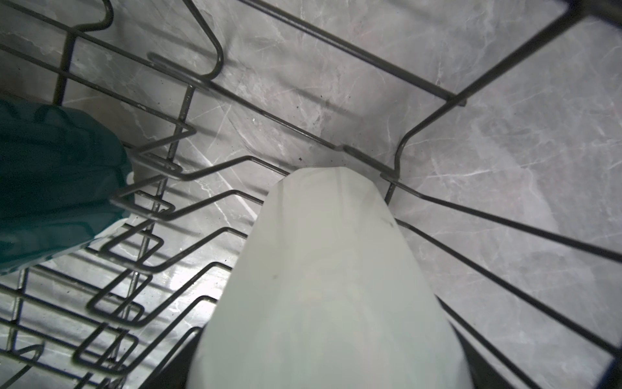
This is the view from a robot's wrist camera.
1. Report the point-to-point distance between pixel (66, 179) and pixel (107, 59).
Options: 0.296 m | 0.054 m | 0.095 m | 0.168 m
0.095 m
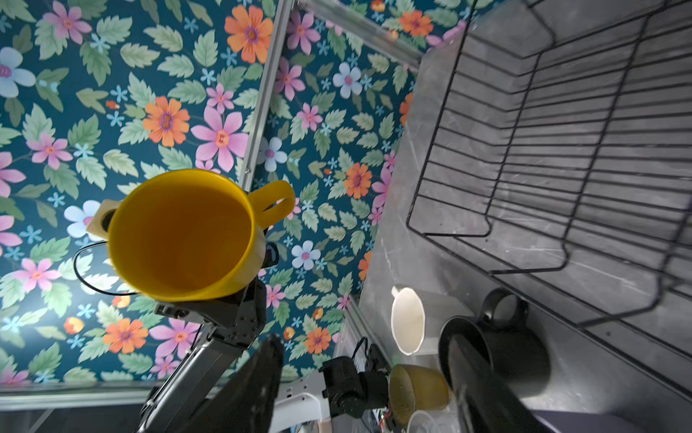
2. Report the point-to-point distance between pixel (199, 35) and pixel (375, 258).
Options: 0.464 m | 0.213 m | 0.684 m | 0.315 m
0.684 m
